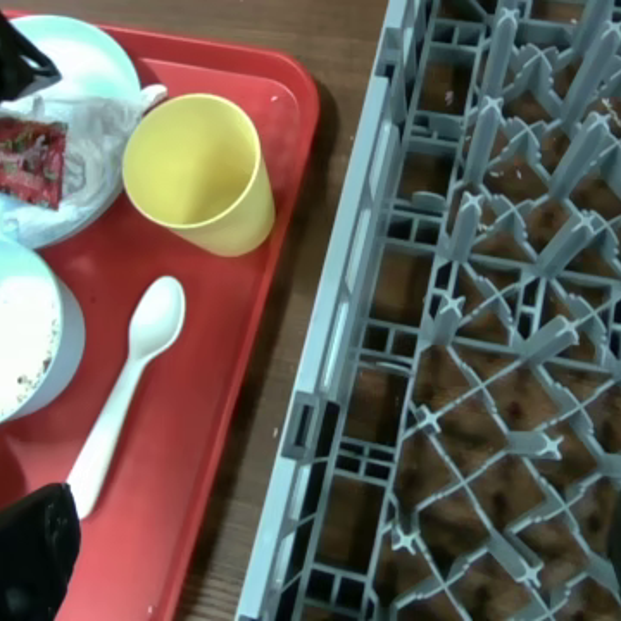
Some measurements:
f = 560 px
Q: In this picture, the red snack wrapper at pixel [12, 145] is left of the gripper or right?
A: left
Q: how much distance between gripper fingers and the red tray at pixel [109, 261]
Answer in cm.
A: roughly 32.8 centimeters
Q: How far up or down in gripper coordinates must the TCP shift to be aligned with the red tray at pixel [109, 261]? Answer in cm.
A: 5.6 centimeters down
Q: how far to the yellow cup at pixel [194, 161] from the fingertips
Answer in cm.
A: roughly 28.1 centimeters
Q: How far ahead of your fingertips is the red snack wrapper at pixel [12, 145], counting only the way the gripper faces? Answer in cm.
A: roughly 30.2 centimeters
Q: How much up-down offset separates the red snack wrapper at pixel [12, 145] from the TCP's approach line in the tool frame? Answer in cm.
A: 1.7 centimeters up
